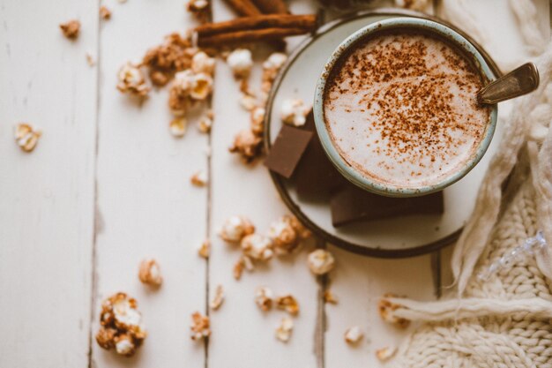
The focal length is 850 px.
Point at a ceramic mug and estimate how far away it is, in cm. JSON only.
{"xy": [366, 35], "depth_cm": 46.1}
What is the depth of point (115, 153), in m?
0.563
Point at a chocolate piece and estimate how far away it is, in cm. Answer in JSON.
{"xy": [379, 206], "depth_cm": 50.2}
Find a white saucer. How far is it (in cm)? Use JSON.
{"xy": [381, 229], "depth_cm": 51.4}
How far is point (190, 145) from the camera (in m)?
0.561
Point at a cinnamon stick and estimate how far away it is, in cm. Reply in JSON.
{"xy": [259, 24], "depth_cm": 54.9}
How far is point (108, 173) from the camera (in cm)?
56.3
